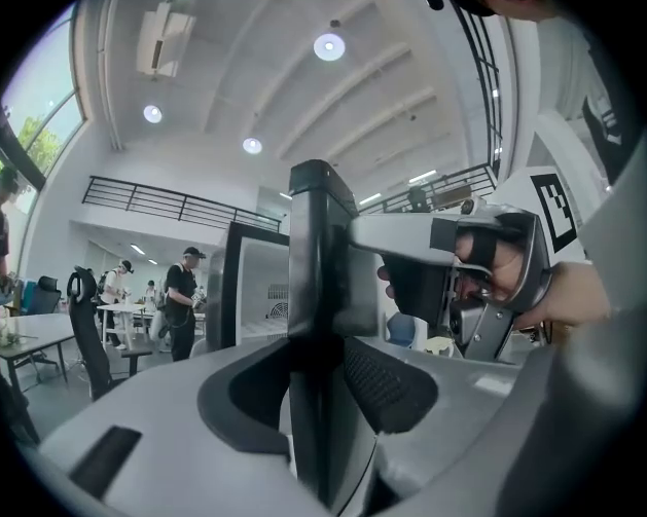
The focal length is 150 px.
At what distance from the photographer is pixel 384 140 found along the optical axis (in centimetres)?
444.1

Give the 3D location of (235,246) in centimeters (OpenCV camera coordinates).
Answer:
(-13.4, -1.9, 21.7)

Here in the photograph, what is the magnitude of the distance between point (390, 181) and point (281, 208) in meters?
4.74

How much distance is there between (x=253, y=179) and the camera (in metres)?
4.82

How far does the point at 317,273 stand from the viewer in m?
0.11

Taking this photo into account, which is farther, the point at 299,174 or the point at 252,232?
the point at 252,232

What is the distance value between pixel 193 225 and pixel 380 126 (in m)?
6.37

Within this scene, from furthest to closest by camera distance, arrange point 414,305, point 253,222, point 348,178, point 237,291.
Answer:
1. point 348,178
2. point 253,222
3. point 237,291
4. point 414,305

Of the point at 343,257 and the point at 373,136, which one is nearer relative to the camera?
the point at 343,257

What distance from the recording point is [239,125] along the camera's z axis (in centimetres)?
364.8

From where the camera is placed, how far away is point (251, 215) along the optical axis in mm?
4717

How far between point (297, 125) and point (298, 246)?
5.89 metres

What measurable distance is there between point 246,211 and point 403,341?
16.997ft

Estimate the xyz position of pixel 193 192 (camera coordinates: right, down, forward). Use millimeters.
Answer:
(-3680, -1884, 3466)

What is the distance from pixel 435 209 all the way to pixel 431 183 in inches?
28.10

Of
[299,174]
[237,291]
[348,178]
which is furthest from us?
[348,178]

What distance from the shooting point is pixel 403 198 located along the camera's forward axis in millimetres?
4071

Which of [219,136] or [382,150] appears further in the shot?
[382,150]

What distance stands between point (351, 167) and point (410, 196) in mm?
2858

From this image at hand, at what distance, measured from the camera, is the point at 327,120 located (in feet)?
12.96

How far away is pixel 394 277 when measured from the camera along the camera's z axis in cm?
15.2

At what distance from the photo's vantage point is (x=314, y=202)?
112mm

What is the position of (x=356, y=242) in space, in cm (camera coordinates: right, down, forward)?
(2.7, -1.3, 12.4)
